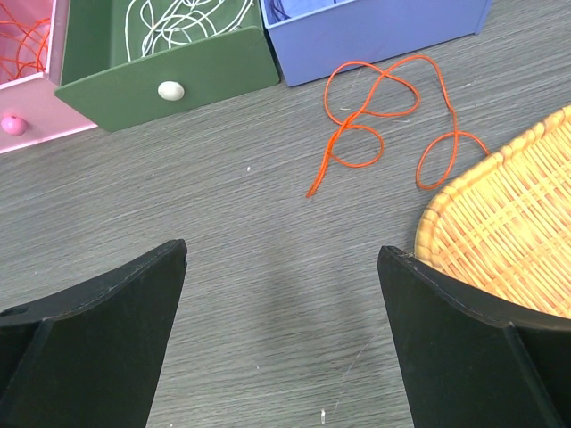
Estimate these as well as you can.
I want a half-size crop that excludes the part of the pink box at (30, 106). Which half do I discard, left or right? Left.
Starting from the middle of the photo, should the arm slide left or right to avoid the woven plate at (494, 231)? Left.
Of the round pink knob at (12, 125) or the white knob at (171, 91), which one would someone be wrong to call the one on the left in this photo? The white knob.
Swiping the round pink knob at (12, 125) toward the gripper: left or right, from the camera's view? Right.
